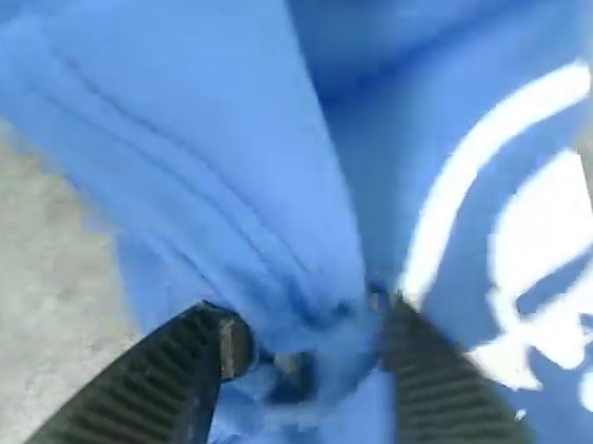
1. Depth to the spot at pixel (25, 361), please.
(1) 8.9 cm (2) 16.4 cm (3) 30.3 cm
2
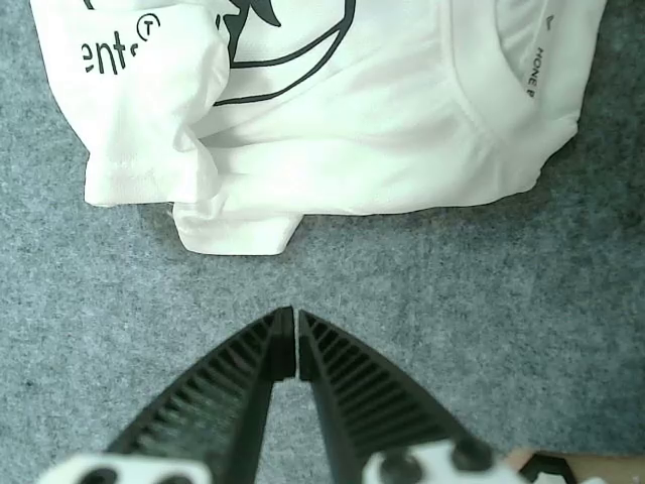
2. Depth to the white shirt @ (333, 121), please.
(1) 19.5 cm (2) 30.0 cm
1
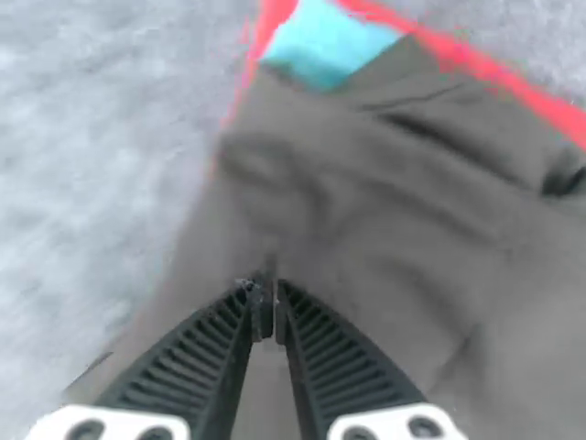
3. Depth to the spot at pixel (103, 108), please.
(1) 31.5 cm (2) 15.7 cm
2
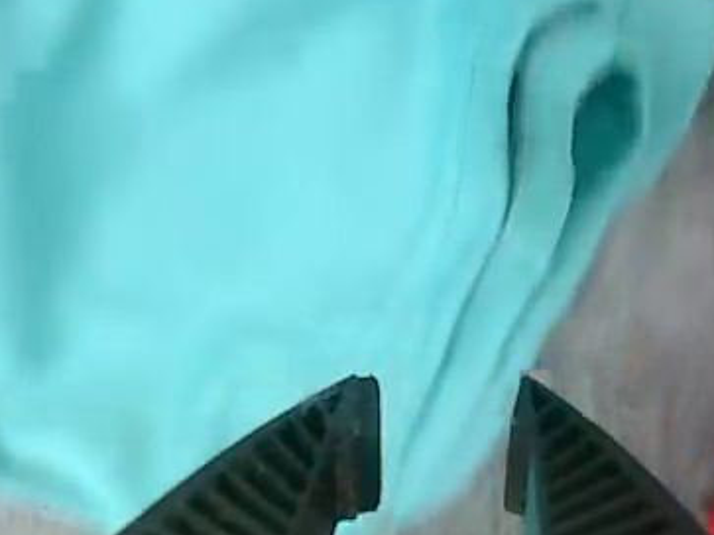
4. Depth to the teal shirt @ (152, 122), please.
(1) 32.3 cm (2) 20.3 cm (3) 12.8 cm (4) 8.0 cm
2
